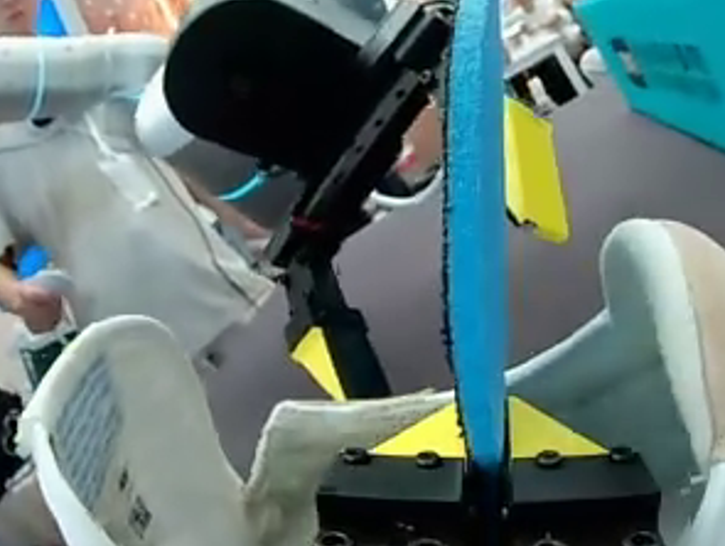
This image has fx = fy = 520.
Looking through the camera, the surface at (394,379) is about 37.5 centimetres away.
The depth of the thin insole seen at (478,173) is 7.9 centimetres.
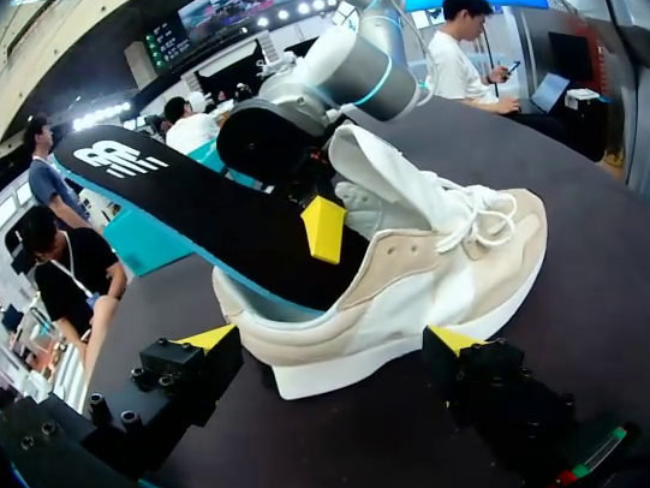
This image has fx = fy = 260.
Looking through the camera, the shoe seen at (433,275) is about 13.3 centimetres away.
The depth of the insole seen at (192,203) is 11.7 centimetres.
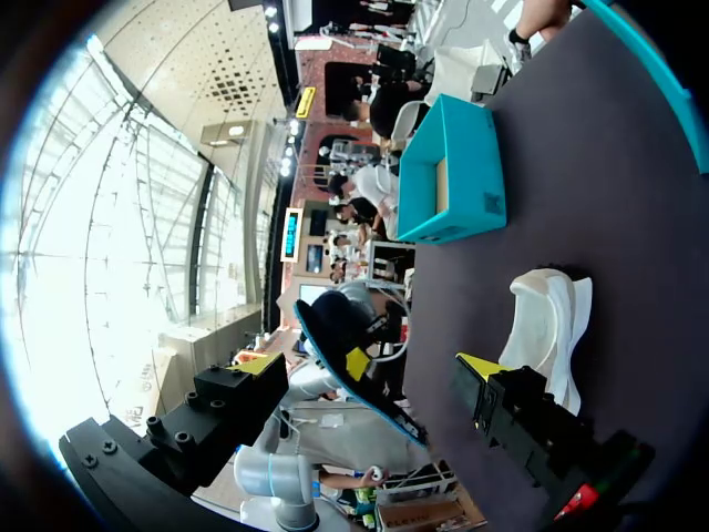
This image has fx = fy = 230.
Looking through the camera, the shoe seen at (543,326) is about 25.8 centimetres away.
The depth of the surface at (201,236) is 531.9 centimetres.
